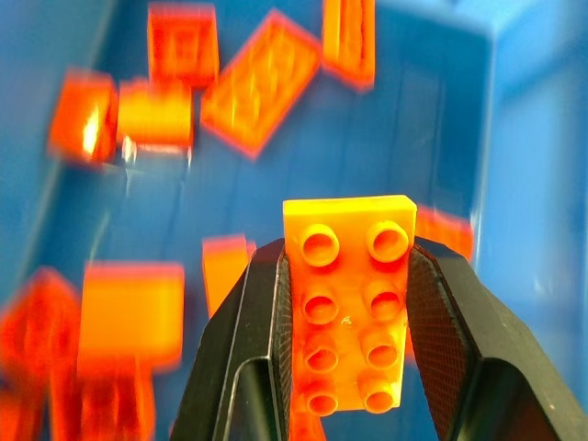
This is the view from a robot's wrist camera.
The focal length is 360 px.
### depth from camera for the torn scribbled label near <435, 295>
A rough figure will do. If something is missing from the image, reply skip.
skip

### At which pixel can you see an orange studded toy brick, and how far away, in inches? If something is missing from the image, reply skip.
<354, 318>, 4 inches

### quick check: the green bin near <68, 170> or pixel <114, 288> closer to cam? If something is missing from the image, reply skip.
skip

